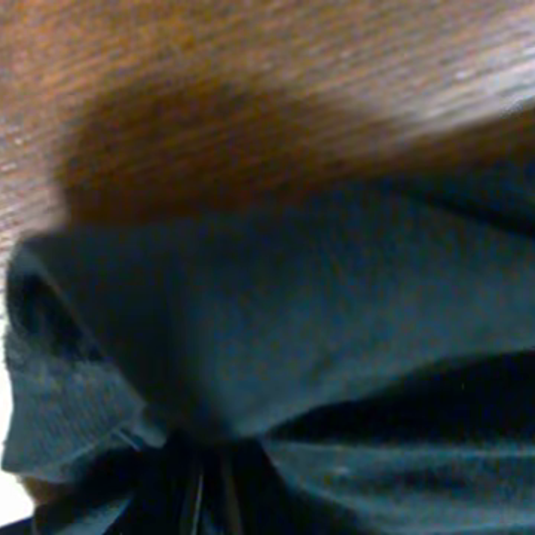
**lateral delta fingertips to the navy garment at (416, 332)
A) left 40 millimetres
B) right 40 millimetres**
B

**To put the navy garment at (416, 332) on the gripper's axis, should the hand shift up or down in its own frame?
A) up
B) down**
A

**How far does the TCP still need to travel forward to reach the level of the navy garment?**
7 millimetres

